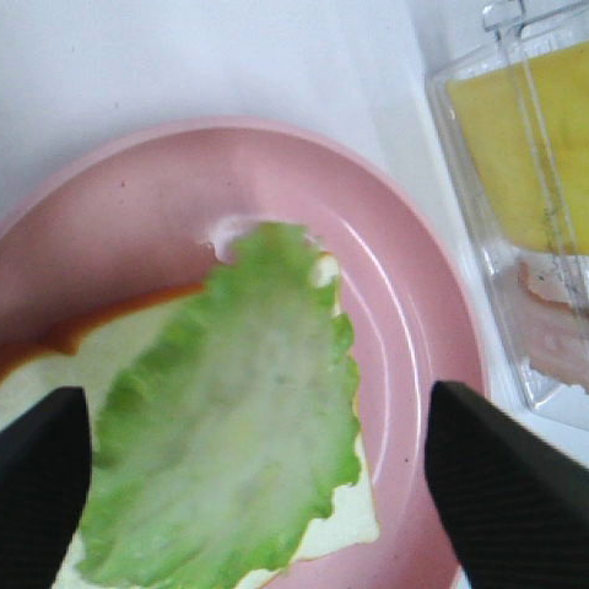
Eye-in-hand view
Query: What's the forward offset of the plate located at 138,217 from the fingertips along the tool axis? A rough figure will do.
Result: about 3 in
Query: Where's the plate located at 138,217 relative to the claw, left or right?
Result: left
